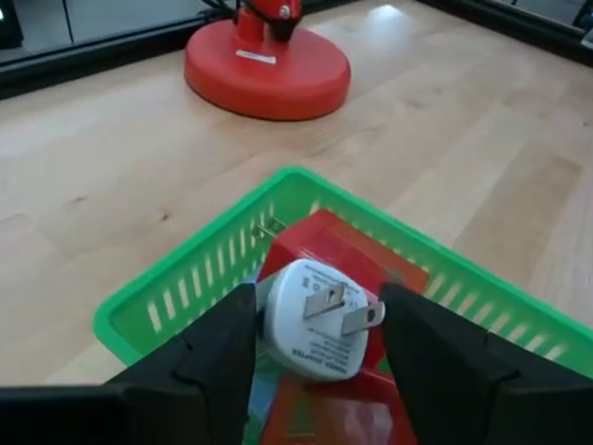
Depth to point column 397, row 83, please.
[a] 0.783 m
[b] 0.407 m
b
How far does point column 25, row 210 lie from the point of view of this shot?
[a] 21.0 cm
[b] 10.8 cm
a
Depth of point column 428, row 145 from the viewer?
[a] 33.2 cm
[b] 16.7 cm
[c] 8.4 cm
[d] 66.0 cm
a
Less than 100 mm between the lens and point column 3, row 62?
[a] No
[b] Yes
a
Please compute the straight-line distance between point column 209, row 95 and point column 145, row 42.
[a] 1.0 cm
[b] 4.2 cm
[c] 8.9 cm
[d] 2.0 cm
c
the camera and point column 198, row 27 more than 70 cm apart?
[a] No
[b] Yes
a
